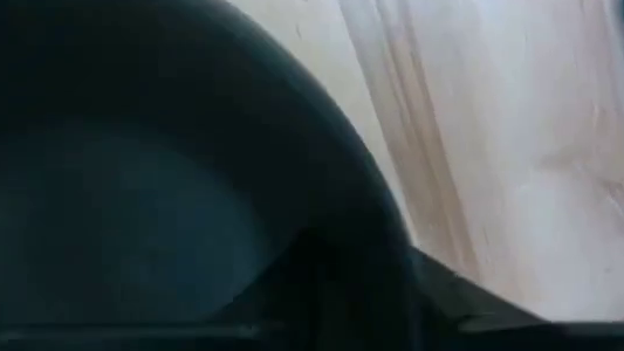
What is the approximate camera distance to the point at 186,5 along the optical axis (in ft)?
0.380

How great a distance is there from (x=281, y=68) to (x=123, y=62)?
4.8 cm

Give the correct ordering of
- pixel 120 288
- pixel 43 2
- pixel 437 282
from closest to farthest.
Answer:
1. pixel 437 282
2. pixel 43 2
3. pixel 120 288

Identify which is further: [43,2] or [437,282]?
[43,2]

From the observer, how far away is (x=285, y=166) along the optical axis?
124 mm

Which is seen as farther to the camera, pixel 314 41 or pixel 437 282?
pixel 314 41

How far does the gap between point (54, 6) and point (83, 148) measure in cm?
4.2

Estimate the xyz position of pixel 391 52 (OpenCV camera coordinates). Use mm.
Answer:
(27, -41, 128)

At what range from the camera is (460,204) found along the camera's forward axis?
5.50 inches

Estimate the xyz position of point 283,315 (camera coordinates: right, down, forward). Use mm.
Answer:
(-4, 22, 60)

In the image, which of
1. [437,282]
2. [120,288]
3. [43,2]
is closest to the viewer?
[437,282]

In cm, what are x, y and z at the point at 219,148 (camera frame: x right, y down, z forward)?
(-3.0, -0.9, 12.5)

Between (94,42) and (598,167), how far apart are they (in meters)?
0.179

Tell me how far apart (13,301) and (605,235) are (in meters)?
0.219

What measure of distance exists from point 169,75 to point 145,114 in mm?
15

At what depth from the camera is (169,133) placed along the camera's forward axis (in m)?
0.124

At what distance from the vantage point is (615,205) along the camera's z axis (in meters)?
0.145

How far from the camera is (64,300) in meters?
0.131

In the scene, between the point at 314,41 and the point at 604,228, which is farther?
the point at 604,228

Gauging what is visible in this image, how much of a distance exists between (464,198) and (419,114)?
0.117 feet

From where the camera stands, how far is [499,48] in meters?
0.130

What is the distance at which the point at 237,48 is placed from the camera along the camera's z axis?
0.389ft

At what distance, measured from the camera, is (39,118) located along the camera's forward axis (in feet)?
0.391
